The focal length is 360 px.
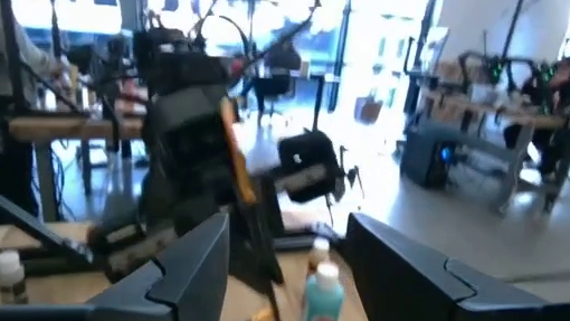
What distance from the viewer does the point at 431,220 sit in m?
2.878

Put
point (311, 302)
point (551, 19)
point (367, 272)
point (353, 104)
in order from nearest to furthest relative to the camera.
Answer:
point (367, 272)
point (311, 302)
point (551, 19)
point (353, 104)

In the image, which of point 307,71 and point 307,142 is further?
point 307,71

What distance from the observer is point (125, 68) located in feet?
5.476

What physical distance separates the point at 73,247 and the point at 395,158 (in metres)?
4.068

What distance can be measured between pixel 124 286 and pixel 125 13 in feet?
14.516

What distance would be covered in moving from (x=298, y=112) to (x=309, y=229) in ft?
13.999

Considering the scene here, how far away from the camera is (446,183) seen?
11.627 feet

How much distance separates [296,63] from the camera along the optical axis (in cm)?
455.8

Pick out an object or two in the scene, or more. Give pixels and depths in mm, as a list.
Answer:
- teal bottle (321,305): 444 mm
- brush (241,183): 244 mm

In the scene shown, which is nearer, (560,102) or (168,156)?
(168,156)

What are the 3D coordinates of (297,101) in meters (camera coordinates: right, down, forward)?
(0.165, -0.797, 4.962)

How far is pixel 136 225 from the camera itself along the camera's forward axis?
0.238m

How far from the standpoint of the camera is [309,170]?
282 mm

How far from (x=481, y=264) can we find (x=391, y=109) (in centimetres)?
309.7

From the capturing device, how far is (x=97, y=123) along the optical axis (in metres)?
1.480

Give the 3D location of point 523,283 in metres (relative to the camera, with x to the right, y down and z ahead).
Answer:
(1.405, 0.727, 2.206)

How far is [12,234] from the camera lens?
68.9cm
